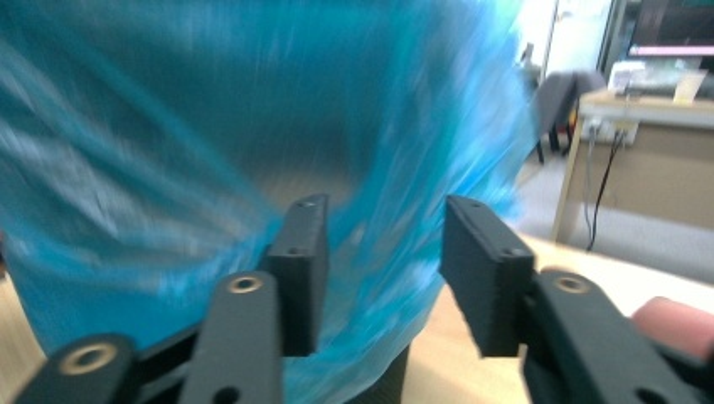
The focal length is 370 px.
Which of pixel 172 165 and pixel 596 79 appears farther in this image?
pixel 596 79

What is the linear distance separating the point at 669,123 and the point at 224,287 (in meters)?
1.610

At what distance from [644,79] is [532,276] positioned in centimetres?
190.9

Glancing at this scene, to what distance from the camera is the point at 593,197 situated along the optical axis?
1421mm

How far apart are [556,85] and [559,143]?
2.132 feet

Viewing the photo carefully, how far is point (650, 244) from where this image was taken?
1.786 meters

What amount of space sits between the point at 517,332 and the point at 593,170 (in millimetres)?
1600

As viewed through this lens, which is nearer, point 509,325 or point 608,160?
point 509,325

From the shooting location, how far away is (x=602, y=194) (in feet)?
4.590

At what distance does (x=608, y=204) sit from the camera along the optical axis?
4.581ft

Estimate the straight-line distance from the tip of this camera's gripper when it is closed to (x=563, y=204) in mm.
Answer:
1701

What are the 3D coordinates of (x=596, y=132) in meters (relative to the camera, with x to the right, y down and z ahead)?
(0.905, -0.261, 1.364)

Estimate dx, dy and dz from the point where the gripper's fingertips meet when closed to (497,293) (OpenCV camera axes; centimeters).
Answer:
(2.0, 1.2, -3.9)

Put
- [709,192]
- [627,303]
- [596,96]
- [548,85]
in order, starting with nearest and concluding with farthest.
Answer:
[627,303]
[709,192]
[596,96]
[548,85]

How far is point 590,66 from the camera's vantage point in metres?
4.078

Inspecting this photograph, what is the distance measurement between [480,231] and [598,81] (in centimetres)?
403.2

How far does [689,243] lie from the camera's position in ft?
5.926

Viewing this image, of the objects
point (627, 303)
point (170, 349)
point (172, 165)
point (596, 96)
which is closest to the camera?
point (170, 349)

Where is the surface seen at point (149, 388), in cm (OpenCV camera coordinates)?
(-3.5, 3.2, 6.1)

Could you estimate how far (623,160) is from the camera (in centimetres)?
133.1

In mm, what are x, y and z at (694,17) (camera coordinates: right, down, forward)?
(1323, -720, 1428)

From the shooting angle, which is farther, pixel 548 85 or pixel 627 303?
pixel 548 85

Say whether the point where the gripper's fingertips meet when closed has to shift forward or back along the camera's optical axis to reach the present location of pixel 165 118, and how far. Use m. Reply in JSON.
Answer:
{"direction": "forward", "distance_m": 0.028}

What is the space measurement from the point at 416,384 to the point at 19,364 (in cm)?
33.7

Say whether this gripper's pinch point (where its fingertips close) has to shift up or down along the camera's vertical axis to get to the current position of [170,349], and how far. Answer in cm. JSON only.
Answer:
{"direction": "down", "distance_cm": 2.0}

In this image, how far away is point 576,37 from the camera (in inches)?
161.14

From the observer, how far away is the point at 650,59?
152.5 centimetres
